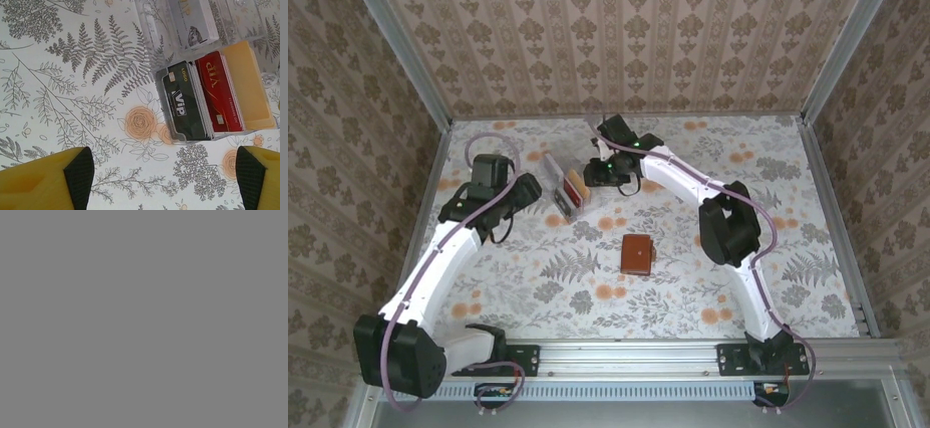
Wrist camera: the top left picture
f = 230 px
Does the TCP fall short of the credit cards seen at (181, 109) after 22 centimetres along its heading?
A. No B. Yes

A.

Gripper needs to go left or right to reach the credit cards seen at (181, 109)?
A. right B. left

A.

